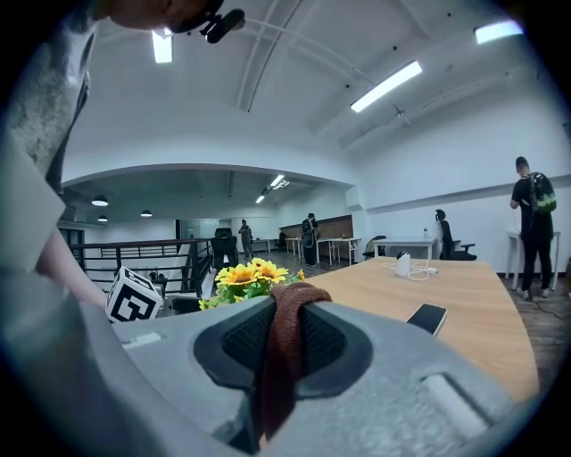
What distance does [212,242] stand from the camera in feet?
7.798

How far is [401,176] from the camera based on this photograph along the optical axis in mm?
2277

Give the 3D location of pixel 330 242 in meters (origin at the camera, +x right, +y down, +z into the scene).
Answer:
(1.407, 0.419, 4.252)

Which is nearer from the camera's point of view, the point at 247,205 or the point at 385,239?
the point at 385,239

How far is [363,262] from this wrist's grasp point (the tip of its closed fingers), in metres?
0.956

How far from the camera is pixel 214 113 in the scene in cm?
181.5

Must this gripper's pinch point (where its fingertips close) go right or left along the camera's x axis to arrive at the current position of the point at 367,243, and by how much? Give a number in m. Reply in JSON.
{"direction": "right", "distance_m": 2.029}

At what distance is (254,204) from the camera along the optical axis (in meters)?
5.608

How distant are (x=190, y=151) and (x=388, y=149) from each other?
3960 millimetres

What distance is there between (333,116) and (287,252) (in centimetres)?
514.9

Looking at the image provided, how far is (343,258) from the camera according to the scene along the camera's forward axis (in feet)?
12.807

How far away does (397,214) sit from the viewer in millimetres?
2529

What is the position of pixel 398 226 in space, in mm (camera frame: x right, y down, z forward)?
(2493, -73, 2524)

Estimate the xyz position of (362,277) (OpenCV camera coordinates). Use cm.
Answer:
(37.8, 23.9, 60.4)

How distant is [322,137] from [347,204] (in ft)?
6.050

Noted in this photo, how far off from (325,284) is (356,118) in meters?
3.344

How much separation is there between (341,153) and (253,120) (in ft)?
7.455

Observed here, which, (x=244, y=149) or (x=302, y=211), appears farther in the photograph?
(x=302, y=211)

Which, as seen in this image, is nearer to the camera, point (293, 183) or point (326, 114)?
point (326, 114)

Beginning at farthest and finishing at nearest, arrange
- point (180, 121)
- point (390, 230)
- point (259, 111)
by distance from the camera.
point (390, 230), point (259, 111), point (180, 121)

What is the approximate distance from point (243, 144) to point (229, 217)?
12.819 ft

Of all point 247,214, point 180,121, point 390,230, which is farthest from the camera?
point 247,214

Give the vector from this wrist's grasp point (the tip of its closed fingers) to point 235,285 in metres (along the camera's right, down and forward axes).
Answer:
(-0.094, 0.054, 0.133)

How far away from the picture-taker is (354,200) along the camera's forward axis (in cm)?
323.5

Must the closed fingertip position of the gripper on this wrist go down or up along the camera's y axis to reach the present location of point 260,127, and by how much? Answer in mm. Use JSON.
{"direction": "up", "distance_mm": 2025}

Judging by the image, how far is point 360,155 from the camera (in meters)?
3.079

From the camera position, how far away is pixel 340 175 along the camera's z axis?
118.19 inches
